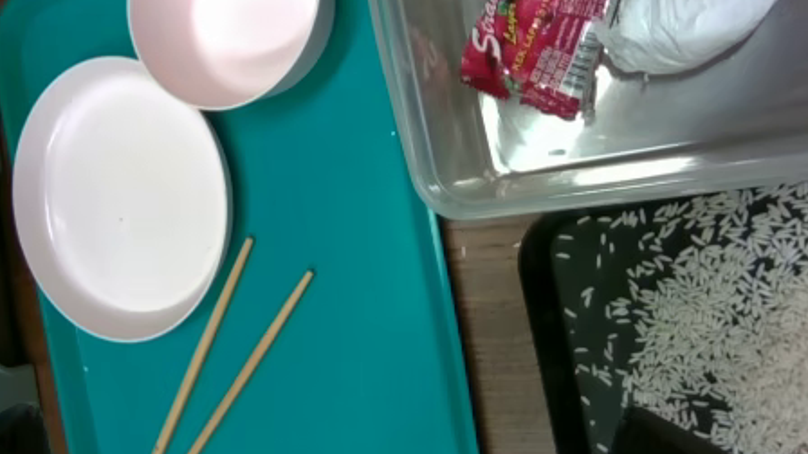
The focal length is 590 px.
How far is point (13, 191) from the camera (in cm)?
42.2
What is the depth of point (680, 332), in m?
0.269
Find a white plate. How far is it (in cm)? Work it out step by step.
Pixel: (121, 200)
Endpoints: (121, 58), (121, 341)
Span in pixels = 341 − 58 = 283 px
Physical span ≈ 19.2 cm
Depth = focal length × physical span / span in pixels = 590 × 19.2 / 283 = 40.0 cm
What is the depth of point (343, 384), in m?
0.348
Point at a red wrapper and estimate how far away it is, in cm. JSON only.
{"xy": [531, 62], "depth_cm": 26.9}
